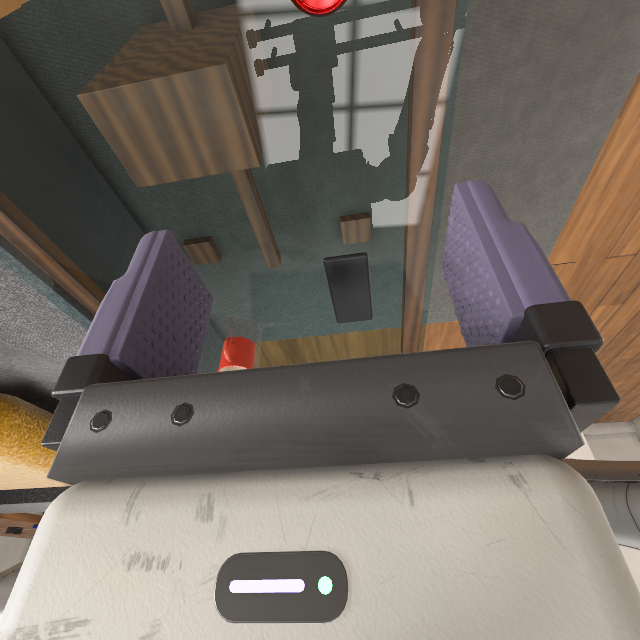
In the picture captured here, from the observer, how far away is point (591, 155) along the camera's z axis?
1012 millimetres

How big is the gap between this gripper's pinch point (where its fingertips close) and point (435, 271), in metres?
1.356

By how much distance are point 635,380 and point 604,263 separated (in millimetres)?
1398

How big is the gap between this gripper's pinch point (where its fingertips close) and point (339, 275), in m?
0.597

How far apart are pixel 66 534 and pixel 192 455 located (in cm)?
2.3

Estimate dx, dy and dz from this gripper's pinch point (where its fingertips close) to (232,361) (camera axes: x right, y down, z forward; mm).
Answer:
(-217, 130, 740)

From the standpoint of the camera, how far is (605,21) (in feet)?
2.511

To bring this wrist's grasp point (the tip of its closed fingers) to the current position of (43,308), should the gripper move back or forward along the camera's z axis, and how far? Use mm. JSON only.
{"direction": "forward", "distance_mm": 732}

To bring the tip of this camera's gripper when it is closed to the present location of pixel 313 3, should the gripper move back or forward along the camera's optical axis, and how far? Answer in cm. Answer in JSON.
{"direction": "forward", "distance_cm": 16.9}

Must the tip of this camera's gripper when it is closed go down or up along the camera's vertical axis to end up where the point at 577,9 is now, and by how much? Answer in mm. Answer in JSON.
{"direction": "up", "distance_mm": 643}

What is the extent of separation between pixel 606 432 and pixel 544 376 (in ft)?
12.254

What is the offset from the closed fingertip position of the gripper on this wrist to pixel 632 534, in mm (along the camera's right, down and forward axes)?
(243, 192, 139)

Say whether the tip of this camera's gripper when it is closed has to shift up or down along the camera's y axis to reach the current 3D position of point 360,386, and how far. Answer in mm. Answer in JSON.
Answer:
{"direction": "down", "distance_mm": 39}

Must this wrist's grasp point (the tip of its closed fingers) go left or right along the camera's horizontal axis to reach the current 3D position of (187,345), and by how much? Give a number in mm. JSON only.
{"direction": "left", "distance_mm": 45}

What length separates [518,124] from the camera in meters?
0.939

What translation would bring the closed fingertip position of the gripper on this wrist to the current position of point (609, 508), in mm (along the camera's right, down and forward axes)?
(238, 180, 154)

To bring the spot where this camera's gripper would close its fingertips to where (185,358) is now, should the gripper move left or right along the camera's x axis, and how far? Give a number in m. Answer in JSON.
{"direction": "left", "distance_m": 0.045}

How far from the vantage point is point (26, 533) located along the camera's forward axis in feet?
7.555

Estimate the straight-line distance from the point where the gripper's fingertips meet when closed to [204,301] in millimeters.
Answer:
50

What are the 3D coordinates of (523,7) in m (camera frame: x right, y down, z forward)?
(0.436, -0.670, 0.744)
